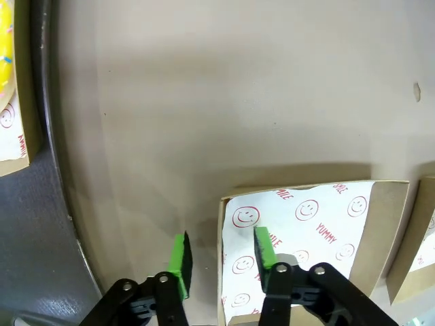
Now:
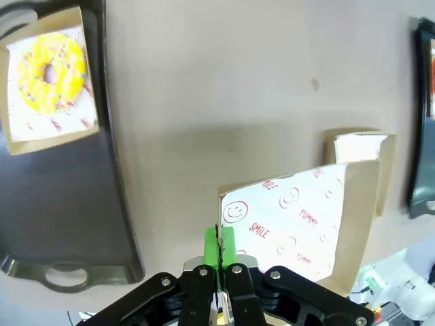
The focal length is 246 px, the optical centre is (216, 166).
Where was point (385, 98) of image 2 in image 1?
out of view
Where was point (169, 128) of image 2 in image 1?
[170, 159]
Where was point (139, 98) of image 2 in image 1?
[113, 98]
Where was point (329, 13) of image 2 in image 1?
out of view
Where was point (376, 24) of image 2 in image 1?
out of view
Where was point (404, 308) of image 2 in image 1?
out of view
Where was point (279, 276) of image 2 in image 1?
on the gripper
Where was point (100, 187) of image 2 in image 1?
[58, 244]
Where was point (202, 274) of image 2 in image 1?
on the gripper
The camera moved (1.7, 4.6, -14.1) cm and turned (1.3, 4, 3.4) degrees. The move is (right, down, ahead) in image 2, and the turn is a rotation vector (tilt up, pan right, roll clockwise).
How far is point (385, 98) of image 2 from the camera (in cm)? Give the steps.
Same point in image 1: out of view, so can't triangulate
Depth ≈ 31.7 cm
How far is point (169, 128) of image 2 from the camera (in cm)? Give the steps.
Same point in image 1: (170, 159)
Lens distortion: small
Corrected for the turn = (170, 159) rotated by (-1.3, -4, -3.4) degrees = (152, 168)
Disparity in y = 168 - 128 = 40 px
Pixels from centre = 168 - 166 = 2 px
Depth = (focal length · move down - pixels from centre · move ahead) / disparity = (246 · 4.6 - 2 · (-14.1)) / 40 = (1131.6 - (-28.2)) / 40 = 1159.8 / 40 = 29.0 cm
